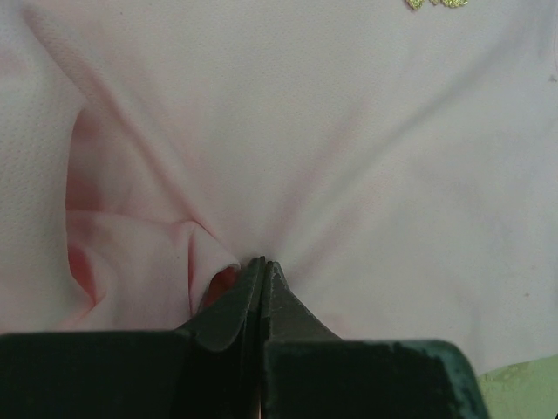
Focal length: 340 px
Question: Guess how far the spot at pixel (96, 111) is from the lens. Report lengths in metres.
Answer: 0.121m

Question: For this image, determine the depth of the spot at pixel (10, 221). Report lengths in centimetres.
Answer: 8.3cm

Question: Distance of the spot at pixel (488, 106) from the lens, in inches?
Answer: 6.6in

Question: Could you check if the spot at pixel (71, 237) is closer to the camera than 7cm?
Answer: no

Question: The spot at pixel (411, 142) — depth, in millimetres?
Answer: 159mm

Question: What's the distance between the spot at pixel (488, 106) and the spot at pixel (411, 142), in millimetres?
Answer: 47mm

